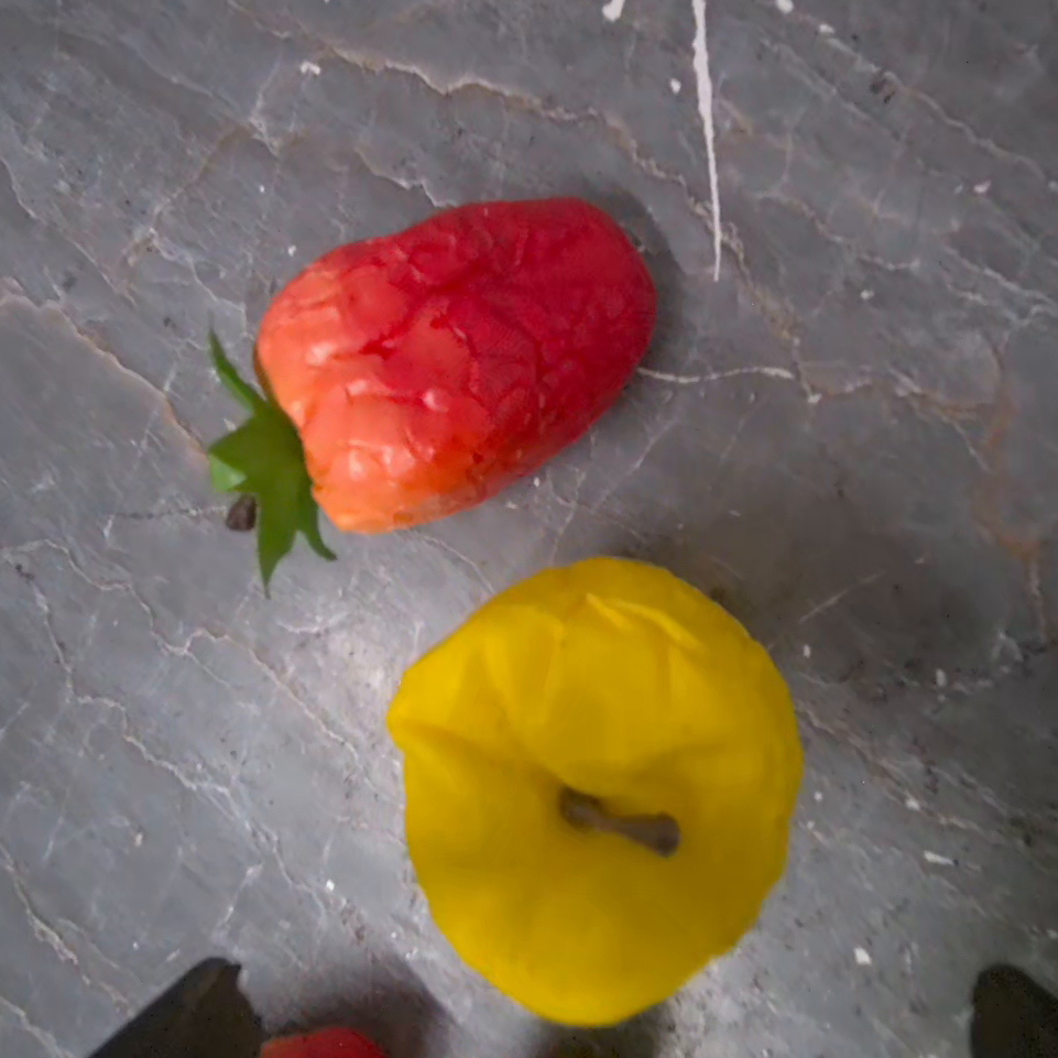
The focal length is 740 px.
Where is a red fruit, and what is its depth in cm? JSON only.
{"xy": [456, 366], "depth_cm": 12.2}
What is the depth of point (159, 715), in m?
0.18
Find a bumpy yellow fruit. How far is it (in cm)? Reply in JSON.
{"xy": [593, 784], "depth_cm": 10.6}
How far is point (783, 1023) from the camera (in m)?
0.16
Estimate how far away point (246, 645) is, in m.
0.18
